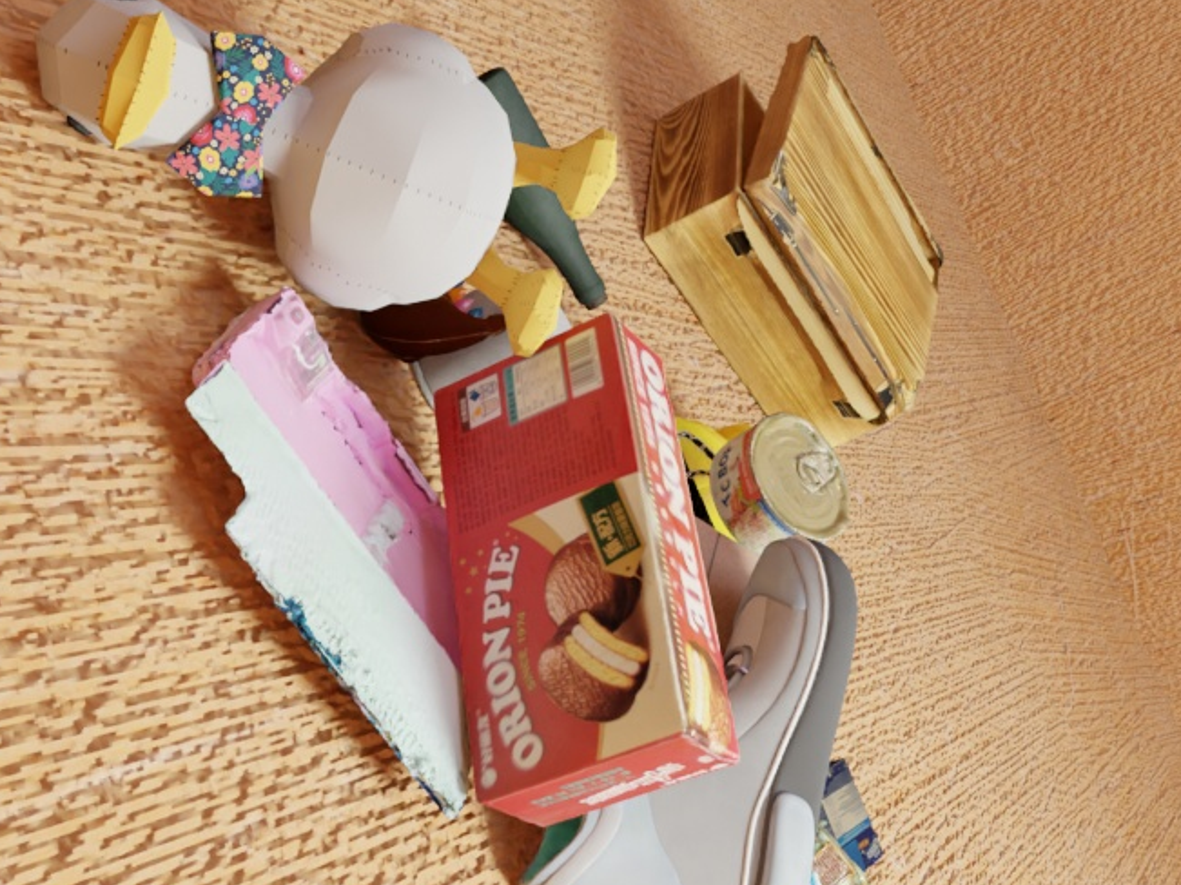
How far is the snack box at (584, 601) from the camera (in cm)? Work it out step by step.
Edge pixels: (548, 338), (626, 800)
True size ≈ 23.3 cm
Size in pixels = √((626 - 548)² + (800 - 338)²) = 469 px
Focal length ≈ 1660 px
Distance = focal length × true size / size in pixels = 1660 × 23.3 / 469 = 82.5 cm
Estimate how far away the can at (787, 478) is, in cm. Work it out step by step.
Edge pixels: (775, 414), (817, 540)
True size ≈ 8.2 cm
Size in pixels = √((817 - 775)² + (540 - 414)²) = 133 px
Distance = focal length × true size / size in pixels = 1660 × 8.2 / 133 = 102.3 cm
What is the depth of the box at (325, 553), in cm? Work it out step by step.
Edge pixels: (191, 369), (466, 767)
True size ≈ 22.9 cm
Size in pixels = √((466 - 191)² + (767 - 369)²) = 484 px
Distance = focal length × true size / size in pixels = 1660 × 22.9 / 484 = 78.5 cm
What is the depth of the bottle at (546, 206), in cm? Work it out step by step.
Edge pixels: (490, 69), (587, 308)
True size ≈ 17.6 cm
Size in pixels = √((587 - 490)² + (308 - 69)²) = 258 px
Distance = focal length × true size / size in pixels = 1660 × 17.6 / 258 = 113.2 cm
